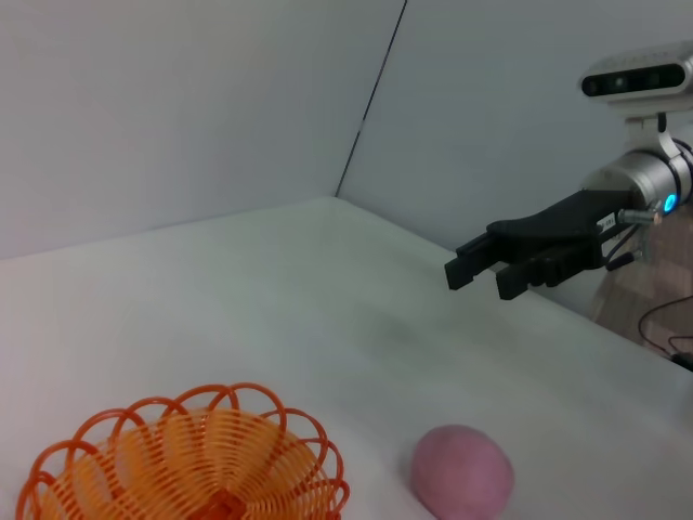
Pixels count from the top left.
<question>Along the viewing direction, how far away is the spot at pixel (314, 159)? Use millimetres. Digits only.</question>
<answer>844</answer>
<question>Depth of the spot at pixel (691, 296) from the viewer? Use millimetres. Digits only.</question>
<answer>3189</answer>
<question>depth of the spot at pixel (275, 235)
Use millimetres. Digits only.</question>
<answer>739</answer>
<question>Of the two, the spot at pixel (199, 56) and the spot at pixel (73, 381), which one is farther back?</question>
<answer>spot at pixel (199, 56)</answer>
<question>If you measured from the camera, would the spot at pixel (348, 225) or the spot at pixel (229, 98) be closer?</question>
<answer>spot at pixel (229, 98)</answer>
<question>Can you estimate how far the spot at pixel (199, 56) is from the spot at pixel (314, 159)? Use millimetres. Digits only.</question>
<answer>284</answer>
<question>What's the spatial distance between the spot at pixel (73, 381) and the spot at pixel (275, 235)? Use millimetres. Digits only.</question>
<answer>356</answer>
